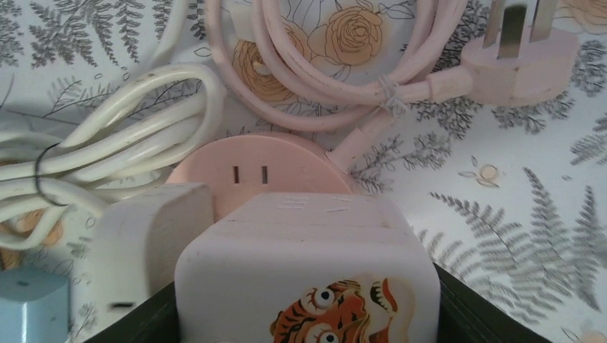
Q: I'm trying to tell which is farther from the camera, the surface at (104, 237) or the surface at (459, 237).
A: The surface at (459, 237)
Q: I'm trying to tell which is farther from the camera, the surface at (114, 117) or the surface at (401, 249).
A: The surface at (114, 117)
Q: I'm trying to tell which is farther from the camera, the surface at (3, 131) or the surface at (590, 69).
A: The surface at (3, 131)
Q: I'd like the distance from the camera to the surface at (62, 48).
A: Approx. 16.5 cm
